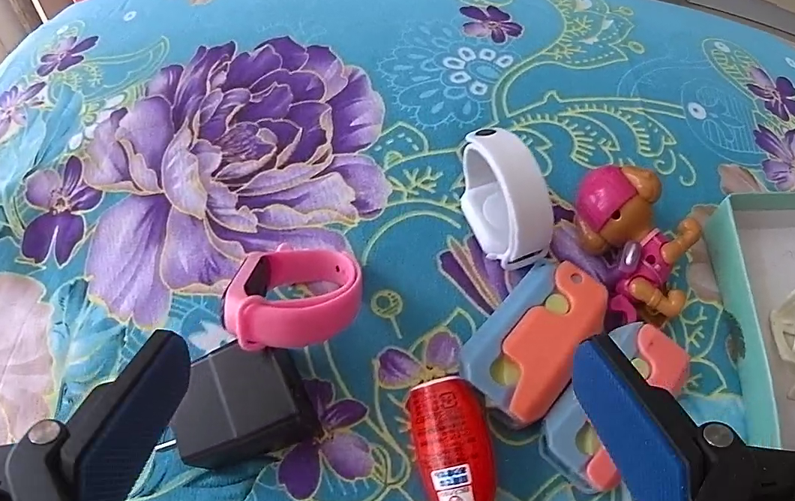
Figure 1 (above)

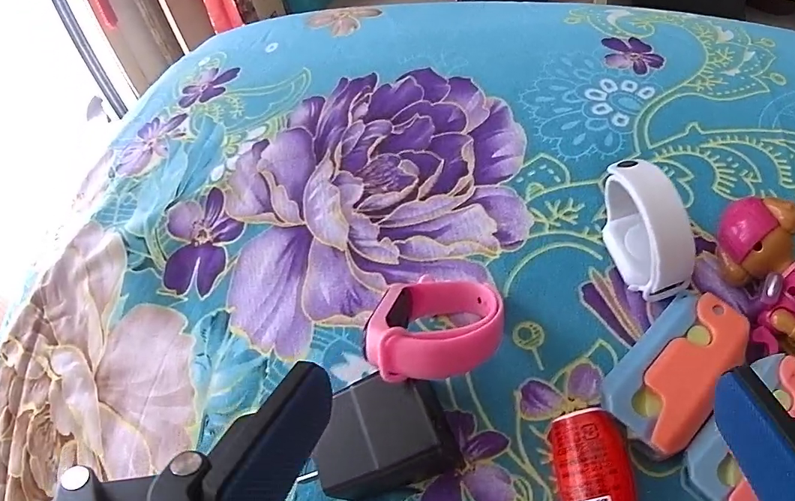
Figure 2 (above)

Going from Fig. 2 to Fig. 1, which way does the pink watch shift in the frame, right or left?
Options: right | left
left

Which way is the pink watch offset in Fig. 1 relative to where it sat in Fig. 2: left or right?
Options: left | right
left

